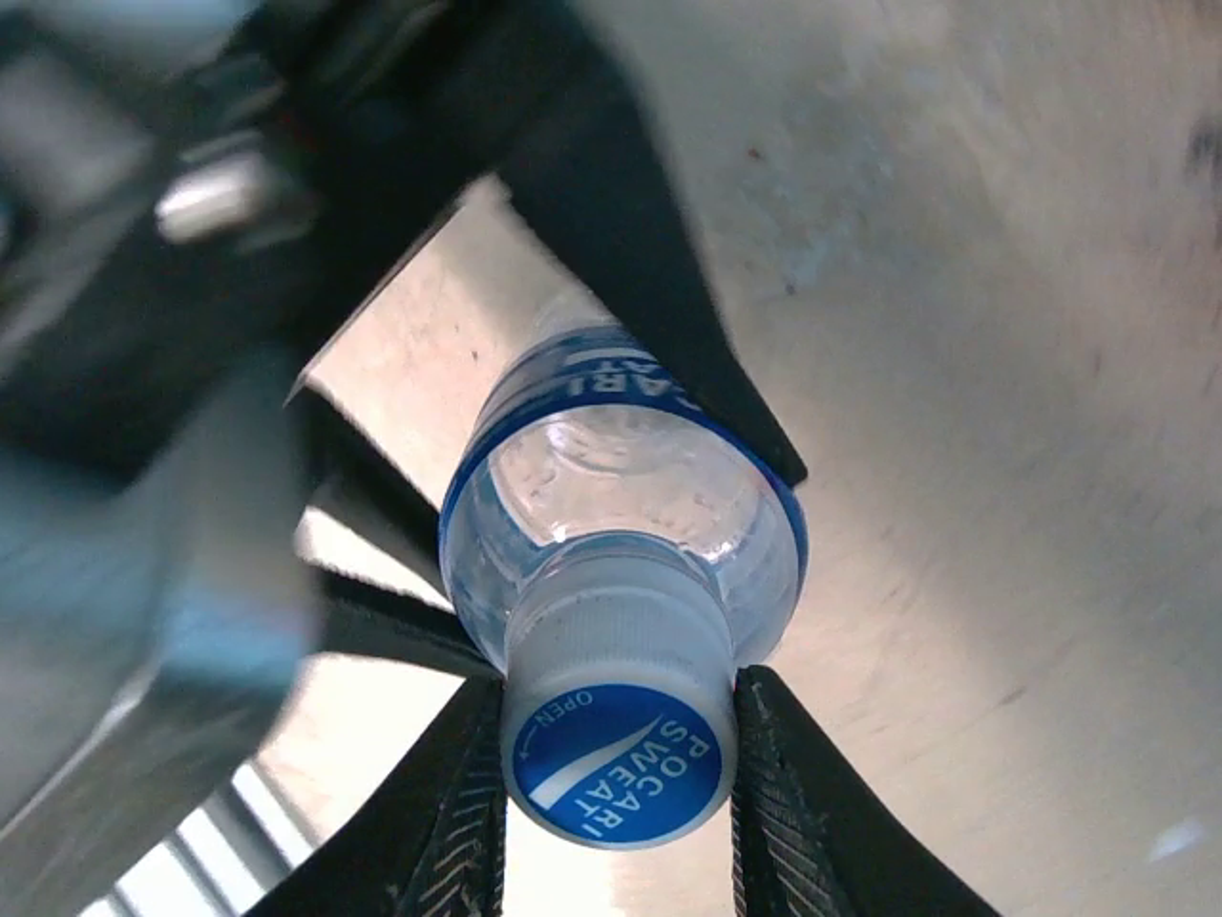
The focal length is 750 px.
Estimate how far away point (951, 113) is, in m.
0.248
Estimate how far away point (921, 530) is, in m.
0.248
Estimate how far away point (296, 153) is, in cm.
7.9
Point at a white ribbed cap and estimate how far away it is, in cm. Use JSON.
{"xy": [659, 772], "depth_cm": 6.7}
